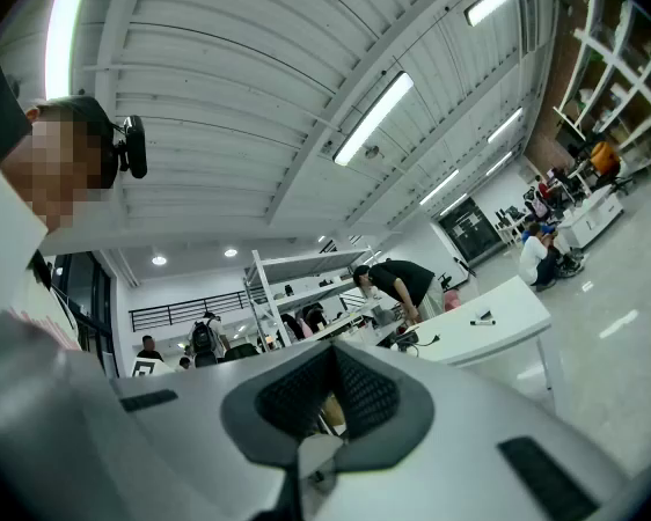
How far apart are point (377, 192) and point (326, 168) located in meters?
1.41

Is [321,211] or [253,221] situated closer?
[253,221]

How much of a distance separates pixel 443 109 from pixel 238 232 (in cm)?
362.5

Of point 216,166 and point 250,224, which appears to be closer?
point 216,166

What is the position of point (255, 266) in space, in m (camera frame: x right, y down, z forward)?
(-0.730, 0.068, 1.743)

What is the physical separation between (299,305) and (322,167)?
6.154 feet

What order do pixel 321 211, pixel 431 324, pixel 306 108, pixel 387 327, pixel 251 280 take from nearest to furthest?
pixel 431 324 < pixel 306 108 < pixel 251 280 < pixel 387 327 < pixel 321 211

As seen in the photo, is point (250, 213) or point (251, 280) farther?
point (250, 213)

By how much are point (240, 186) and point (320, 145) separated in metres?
1.07

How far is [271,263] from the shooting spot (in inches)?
67.60

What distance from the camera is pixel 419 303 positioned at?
143.7cm

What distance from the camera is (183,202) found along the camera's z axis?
64.63 inches

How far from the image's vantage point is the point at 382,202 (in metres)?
3.79

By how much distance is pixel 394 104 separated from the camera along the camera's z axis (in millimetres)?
1272

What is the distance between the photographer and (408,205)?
179.54 inches

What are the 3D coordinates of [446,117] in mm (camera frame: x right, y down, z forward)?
(1988, -2354, 1987)

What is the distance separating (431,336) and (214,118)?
223.0 cm

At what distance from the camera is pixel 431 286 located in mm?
1419

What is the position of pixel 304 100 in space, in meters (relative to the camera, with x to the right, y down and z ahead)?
(-0.215, -1.532, 1.292)

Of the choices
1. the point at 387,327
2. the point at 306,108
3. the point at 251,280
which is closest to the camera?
the point at 306,108

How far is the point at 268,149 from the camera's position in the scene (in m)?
1.64

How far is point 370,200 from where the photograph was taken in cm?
337.0

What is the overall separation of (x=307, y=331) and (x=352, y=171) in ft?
7.75
